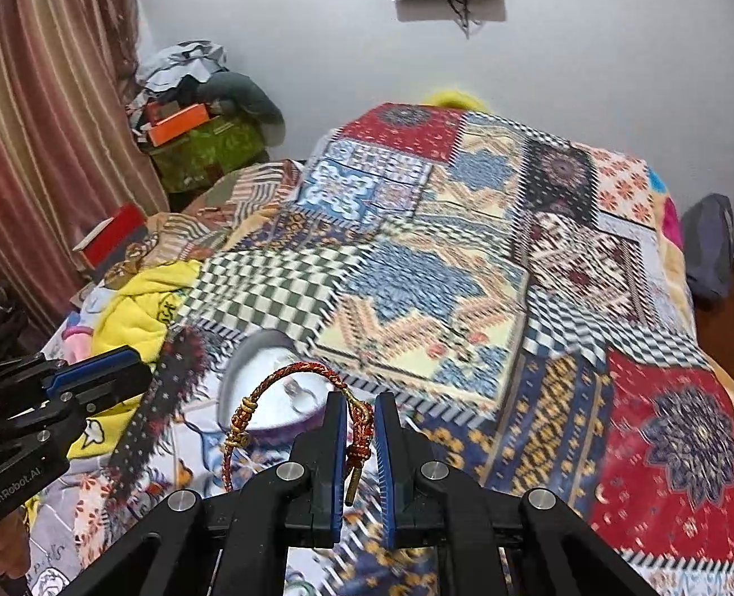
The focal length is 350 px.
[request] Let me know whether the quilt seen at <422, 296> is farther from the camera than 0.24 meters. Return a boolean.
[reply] True
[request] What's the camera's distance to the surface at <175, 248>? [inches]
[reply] 31.3 inches.
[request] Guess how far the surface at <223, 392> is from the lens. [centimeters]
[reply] 25.6 centimeters.
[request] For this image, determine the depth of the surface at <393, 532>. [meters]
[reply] 0.062 meters.
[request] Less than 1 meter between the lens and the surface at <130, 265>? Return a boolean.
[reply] True
